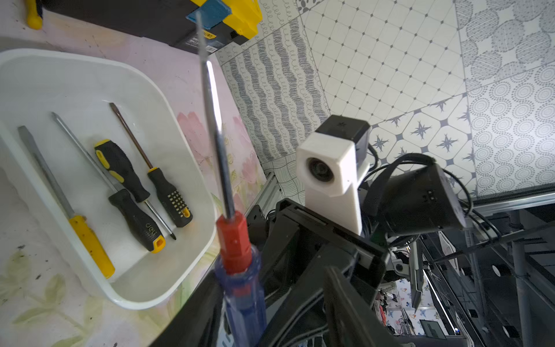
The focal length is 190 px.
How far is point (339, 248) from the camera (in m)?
0.142
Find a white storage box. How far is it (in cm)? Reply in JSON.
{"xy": [70, 84], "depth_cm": 22.1}
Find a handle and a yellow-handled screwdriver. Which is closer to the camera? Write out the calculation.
Handle: pixel (170, 198), depth: about 29.0 cm
Yellow-handled screwdriver: pixel (85, 234), depth: about 19.9 cm
Compare the depths: 19.9 < 29.0
Closer: yellow-handled screwdriver
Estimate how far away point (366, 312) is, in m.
0.067
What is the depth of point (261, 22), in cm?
60.2
